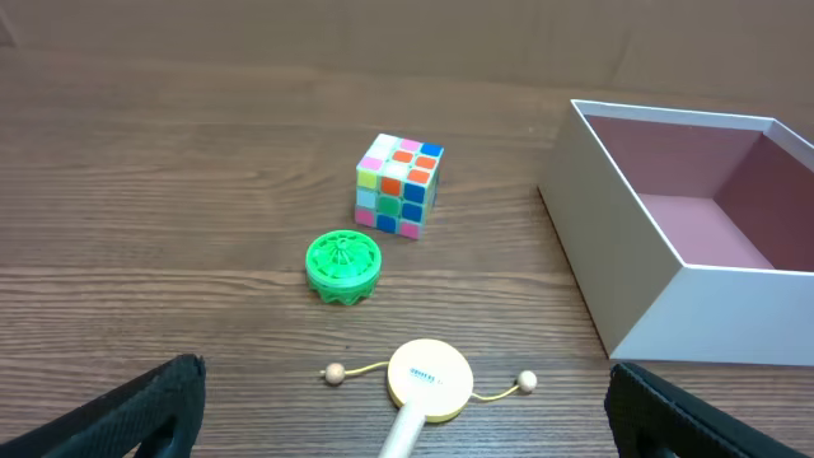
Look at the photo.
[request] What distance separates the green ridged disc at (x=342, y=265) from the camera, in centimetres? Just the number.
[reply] 27.9
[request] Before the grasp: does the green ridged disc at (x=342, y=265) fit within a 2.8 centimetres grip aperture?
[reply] No.
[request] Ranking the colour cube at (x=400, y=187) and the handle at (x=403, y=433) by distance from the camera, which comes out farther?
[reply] colour cube
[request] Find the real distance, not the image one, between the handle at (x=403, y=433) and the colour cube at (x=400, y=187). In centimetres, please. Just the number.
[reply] 16.5
